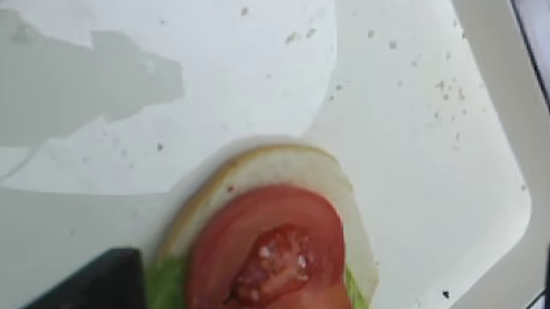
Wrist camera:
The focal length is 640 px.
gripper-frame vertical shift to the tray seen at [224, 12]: 1.3 inches up
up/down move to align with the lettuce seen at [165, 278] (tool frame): 1.8 inches down
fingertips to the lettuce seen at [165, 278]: 4.2 inches
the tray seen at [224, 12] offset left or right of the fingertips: 1.6 inches to the left
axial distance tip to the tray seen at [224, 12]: 4.5 inches
